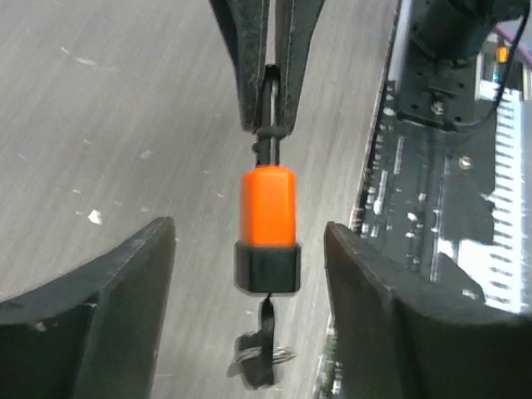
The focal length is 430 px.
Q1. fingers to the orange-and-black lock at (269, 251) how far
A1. Distance is 1.6 cm.

